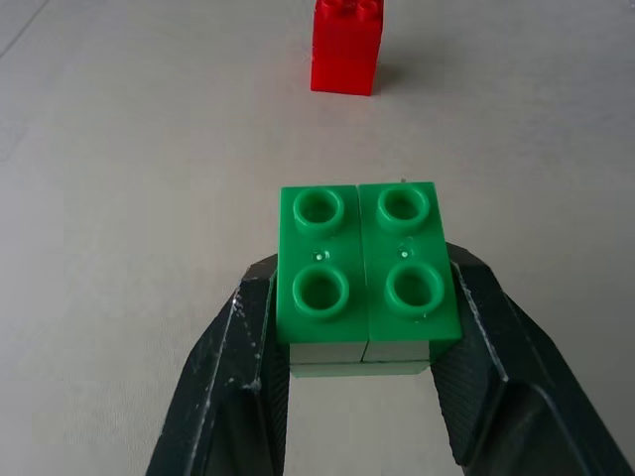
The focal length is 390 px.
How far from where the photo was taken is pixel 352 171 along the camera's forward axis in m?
0.161

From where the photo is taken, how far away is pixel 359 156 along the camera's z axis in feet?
0.544

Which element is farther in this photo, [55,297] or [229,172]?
[229,172]

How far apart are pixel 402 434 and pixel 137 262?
4.02 inches

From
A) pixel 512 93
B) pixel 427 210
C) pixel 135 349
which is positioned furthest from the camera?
pixel 512 93

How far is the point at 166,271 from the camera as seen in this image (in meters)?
0.136

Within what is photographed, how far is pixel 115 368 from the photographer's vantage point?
0.118 metres

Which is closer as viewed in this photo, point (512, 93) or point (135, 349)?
point (135, 349)

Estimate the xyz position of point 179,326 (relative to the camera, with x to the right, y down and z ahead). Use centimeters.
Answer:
(-4.5, 2.8, 12.5)

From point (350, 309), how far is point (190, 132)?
13.0 centimetres

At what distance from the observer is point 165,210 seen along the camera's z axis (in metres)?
0.148

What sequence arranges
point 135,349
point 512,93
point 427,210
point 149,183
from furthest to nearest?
point 512,93 > point 149,183 > point 135,349 > point 427,210

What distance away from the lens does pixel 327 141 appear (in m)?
0.169

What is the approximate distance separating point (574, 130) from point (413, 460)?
0.168 metres

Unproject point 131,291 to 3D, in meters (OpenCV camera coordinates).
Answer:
(-0.063, 0.018, 0.132)

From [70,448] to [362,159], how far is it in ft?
0.457

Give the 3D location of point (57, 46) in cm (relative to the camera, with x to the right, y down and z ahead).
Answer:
(-13.3, -9.8, 19.6)

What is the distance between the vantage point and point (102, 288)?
0.431 feet

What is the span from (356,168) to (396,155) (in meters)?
0.019

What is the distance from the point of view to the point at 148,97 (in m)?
0.179

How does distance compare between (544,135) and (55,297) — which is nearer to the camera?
(55,297)

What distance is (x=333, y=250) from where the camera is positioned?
2.95 inches

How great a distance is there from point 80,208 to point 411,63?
0.550 feet
